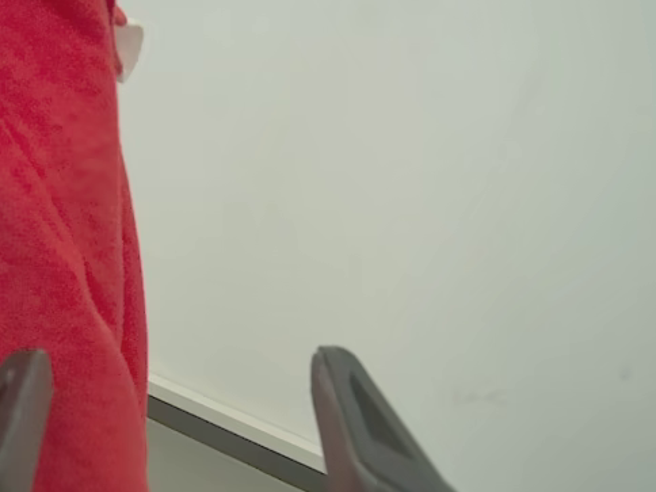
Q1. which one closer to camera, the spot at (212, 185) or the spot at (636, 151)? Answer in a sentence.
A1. The closer one is the spot at (636, 151).

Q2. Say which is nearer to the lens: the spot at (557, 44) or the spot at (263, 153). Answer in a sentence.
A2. The spot at (557, 44) is in front.

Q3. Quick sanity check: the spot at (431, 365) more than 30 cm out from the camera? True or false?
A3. True.

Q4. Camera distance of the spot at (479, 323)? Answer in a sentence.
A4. The camera is 64.2 cm from the spot at (479, 323).

